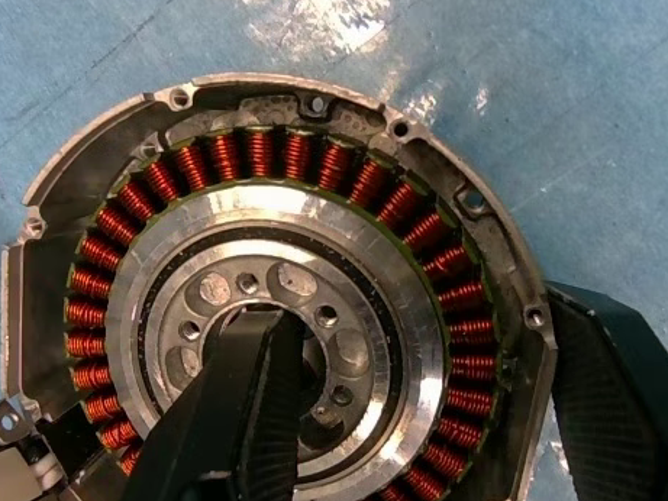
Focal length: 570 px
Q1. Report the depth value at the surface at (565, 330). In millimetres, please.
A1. I'd estimate 91 millimetres.

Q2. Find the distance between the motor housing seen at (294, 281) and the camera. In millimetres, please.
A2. Somewhere near 96 millimetres.

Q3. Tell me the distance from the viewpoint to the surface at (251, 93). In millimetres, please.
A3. Depth: 96 millimetres.

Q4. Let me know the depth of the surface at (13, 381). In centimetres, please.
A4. About 10.3 centimetres from the camera.

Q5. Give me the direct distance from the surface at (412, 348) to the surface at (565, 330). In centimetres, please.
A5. I get 2.5 centimetres.

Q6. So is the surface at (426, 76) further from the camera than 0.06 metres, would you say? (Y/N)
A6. Y

